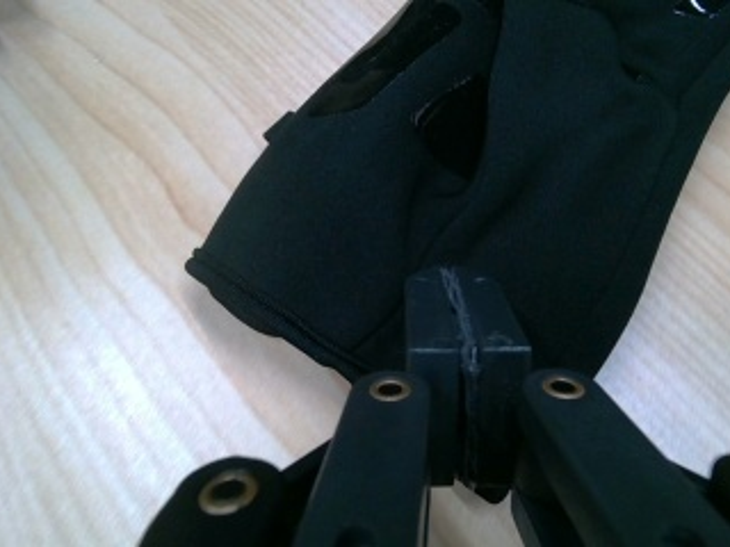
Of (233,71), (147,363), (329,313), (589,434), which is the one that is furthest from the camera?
(233,71)

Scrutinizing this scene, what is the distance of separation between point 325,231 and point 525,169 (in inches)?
1.91

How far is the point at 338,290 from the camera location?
98 mm

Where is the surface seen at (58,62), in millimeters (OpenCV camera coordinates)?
(-95, -66, 162)

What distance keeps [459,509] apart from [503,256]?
51 mm

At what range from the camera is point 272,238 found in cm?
9.9

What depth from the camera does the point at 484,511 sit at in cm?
9.3

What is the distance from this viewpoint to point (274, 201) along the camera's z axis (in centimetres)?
10.1

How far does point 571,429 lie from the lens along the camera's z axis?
2.31 inches

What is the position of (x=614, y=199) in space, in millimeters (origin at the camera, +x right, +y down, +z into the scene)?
(56, -17, 106)

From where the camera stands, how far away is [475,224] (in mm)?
105

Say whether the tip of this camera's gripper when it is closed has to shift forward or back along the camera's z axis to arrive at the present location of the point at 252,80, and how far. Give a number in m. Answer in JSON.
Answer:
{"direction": "forward", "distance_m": 0.043}

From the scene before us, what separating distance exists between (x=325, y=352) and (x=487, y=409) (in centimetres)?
3.6

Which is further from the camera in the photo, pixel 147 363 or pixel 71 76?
pixel 71 76

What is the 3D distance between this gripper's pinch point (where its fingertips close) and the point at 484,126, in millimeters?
44

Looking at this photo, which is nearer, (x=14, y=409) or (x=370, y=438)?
(x=370, y=438)

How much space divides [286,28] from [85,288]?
0.330 ft

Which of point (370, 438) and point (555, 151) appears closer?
point (370, 438)

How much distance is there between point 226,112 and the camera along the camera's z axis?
0.149 m

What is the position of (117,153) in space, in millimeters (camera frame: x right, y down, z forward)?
(-69, -34, 145)

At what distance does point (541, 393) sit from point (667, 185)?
7.5 centimetres

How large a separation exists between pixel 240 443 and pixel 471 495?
50 millimetres

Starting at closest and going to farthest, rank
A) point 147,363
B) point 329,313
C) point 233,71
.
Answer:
point 329,313
point 147,363
point 233,71

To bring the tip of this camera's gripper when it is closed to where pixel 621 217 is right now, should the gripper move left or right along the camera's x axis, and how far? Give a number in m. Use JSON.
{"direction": "right", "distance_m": 0.038}

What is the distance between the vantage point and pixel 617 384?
0.105 m

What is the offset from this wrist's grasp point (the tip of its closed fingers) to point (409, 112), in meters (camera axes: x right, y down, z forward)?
(-0.008, -0.043, 0.001)

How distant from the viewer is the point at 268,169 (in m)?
0.107
